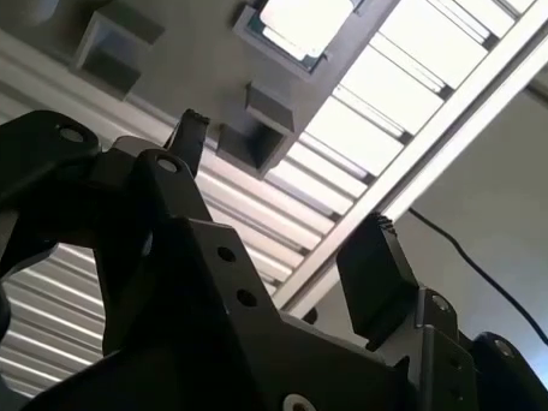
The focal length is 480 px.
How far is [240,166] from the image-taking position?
0.293 m

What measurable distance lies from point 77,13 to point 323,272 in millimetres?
260

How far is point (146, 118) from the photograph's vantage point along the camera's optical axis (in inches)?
12.56

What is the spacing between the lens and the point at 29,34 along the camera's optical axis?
0.939 feet

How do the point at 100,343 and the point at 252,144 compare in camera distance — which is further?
the point at 100,343

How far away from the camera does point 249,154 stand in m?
0.303

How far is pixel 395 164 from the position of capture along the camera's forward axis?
34.1cm

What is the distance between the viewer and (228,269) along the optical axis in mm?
81

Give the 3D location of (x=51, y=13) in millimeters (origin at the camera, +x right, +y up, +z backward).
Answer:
(-74, 64, -156)

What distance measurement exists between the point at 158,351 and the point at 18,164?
0.139ft

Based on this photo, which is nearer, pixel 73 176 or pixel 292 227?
pixel 73 176

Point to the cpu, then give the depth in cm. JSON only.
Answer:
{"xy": [305, 7], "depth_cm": 26.3}

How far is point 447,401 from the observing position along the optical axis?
0.080m

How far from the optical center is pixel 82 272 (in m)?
0.390

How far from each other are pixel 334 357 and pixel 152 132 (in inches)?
10.61

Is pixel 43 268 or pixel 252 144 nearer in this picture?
pixel 252 144

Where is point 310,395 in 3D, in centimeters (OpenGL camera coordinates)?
(0.5, -2.7, -6.7)

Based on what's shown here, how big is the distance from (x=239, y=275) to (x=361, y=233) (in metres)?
0.077
